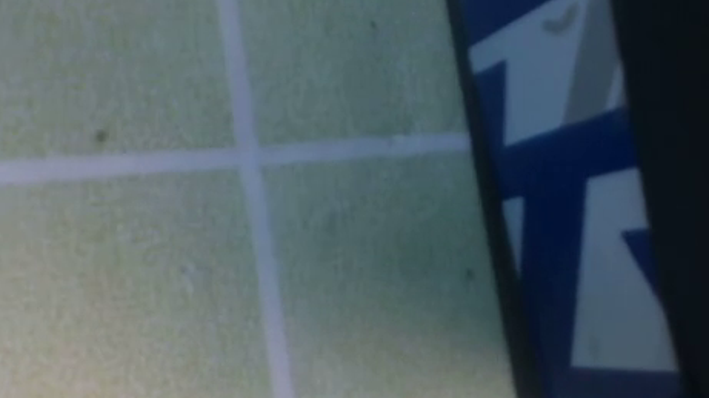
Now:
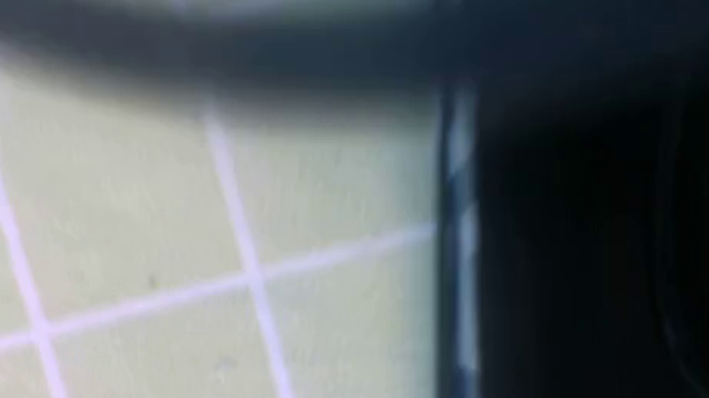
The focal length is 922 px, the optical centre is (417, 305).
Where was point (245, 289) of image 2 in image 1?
[235, 170]
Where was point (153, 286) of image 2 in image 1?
[104, 142]
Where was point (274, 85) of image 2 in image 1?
out of view
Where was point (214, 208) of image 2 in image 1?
[207, 48]
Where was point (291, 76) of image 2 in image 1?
out of view
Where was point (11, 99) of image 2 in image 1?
out of view
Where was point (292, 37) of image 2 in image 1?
out of view
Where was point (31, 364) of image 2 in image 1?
out of view
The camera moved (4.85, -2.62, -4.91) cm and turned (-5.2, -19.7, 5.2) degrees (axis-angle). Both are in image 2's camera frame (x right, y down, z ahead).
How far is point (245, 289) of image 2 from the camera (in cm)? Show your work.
Same point in image 1: (235, 170)
Lens distortion: small
Without the rotation = (235, 170) rotated by (5.2, 19.7, -5.2) degrees = (539, 87)
Disparity in x = 539 - 245 = 294 px
Pixels from centre = 539 - 417 = 122 px
Depth = (focal length * move right - pixels from centre * move ahead) / disparity = (922 * 4.85 - 122 * (-4.91)) / 294 = (4471.7 - (-599.02)) / 294 = 5070.72 / 294 = 17.2 cm
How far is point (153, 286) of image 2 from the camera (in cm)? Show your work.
Same point in image 1: (104, 142)
Lens distortion: small
Without the rotation = (104, 142) rotated by (5.2, 19.7, -5.2) degrees = (413, 79)
Disparity in x = 413 - 153 = 260 px
Pixels from centre = 413 - 417 = -4 px
Depth = (focal length * move right - pixels from centre * move ahead) / disparity = (922 * 4.85 - (-4) * (-4.91)) / 260 = (4471.7 - 19.64) / 260 = 4452.06 / 260 = 17.1 cm
